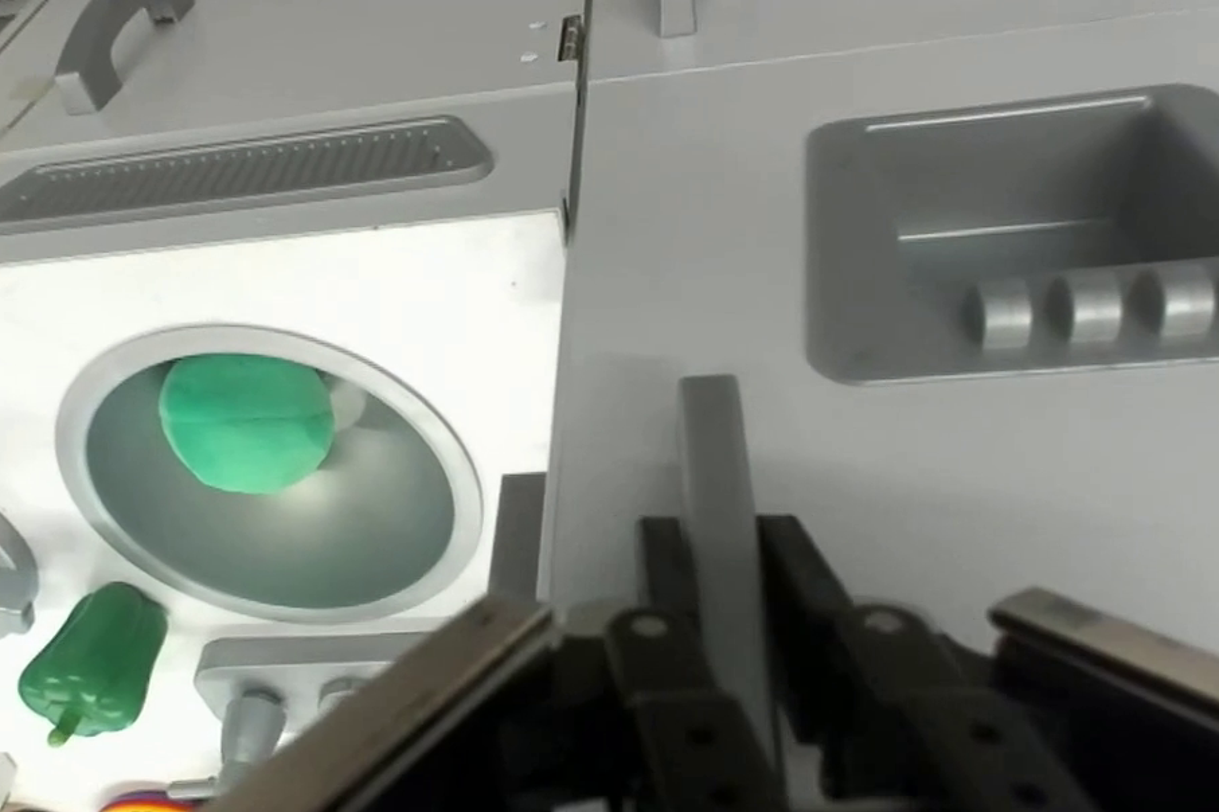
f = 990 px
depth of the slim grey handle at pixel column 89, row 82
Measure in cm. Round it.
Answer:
~39 centimetres
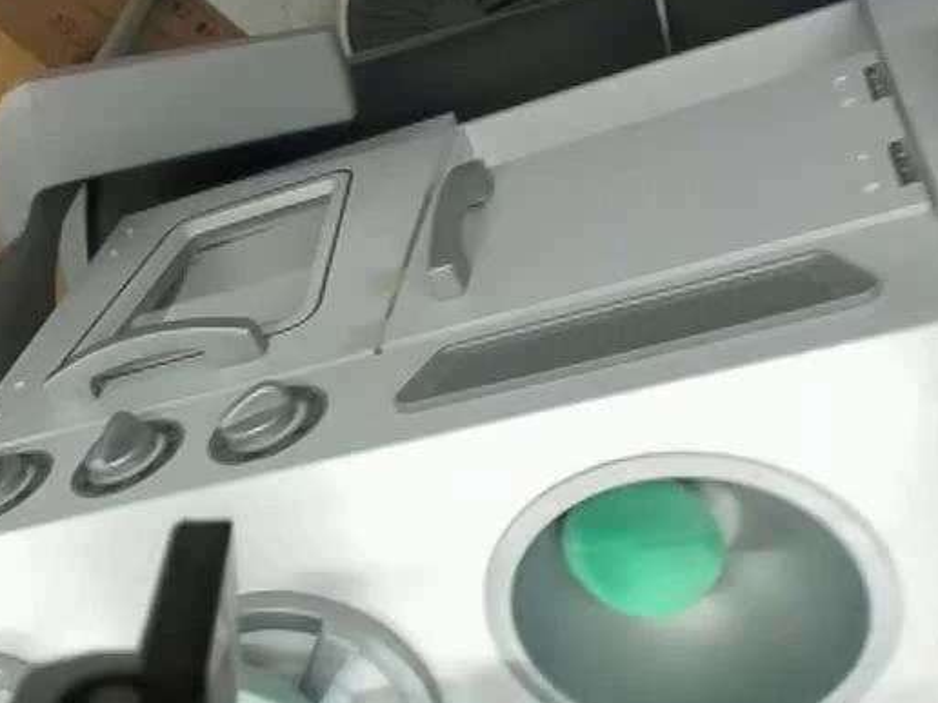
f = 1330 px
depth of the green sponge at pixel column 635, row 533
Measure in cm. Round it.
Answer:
~54 centimetres
